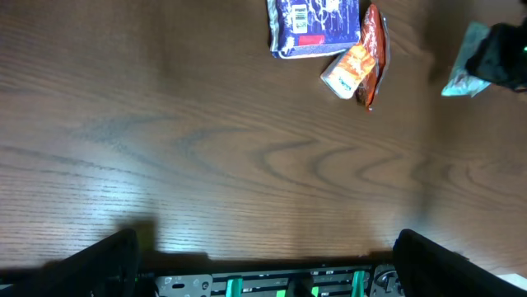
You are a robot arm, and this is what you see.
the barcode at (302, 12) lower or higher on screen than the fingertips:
higher
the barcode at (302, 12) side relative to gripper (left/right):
right
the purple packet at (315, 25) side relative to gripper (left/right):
right
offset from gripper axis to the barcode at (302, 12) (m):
right by 0.048, up by 0.079
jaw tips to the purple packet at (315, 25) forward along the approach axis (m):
0.312
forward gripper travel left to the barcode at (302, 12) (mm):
309
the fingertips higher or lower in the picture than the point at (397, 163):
lower
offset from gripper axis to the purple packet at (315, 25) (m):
right by 0.066, up by 0.064
